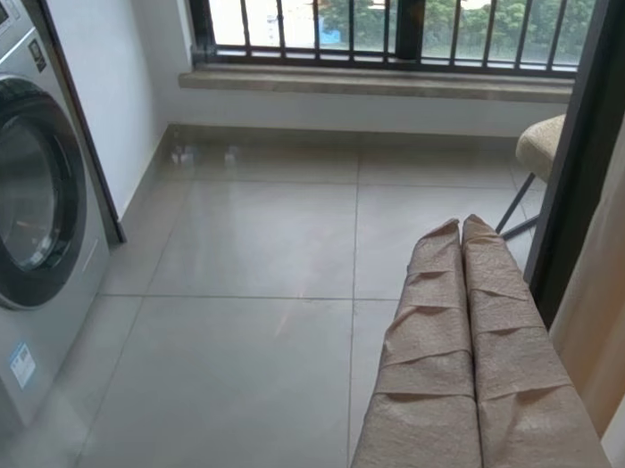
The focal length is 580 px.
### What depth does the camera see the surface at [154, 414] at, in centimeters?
That's 135.2 centimeters.

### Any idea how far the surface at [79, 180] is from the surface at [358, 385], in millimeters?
approx 803 millimeters

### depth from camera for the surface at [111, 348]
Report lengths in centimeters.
The camera is 149.6 centimeters from the surface at [111, 348].

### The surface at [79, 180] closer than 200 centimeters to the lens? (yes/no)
yes

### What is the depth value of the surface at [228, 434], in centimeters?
That's 129.7 centimeters.

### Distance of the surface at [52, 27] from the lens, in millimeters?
Approximately 1409 millimeters.

